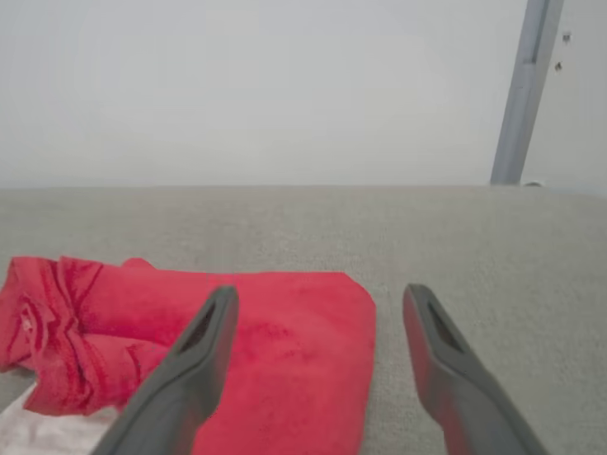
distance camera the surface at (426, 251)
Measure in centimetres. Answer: 32 cm
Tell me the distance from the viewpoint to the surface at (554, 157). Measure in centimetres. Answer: 60 cm
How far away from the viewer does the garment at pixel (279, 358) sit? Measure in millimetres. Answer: 190 mm
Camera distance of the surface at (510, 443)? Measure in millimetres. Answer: 64 mm
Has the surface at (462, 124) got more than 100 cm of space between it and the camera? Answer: no
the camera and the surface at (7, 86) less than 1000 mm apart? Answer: yes
